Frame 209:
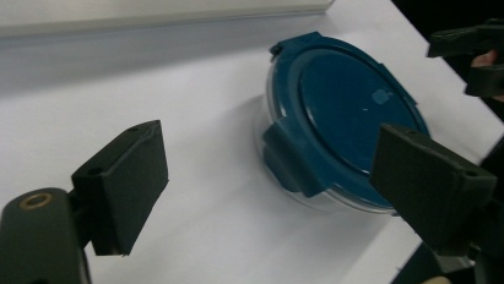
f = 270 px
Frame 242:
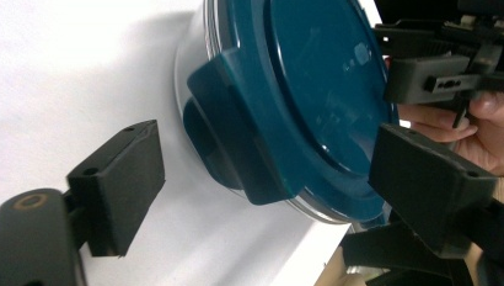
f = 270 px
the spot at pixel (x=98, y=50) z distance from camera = 4.8 in
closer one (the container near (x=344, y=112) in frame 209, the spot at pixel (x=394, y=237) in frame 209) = The container near (x=344, y=112) in frame 209
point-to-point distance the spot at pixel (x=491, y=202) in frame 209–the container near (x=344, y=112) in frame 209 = 4.7 in
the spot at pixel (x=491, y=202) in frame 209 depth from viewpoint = 2.8 in
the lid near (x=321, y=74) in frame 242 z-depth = 4.7 in
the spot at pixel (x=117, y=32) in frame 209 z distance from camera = 8.9 in
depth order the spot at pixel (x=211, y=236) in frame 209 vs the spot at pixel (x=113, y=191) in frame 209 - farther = The spot at pixel (x=211, y=236) in frame 209
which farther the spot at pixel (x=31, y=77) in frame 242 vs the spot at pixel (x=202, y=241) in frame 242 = The spot at pixel (x=202, y=241) in frame 242
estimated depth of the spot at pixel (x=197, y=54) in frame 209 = 9.9 in
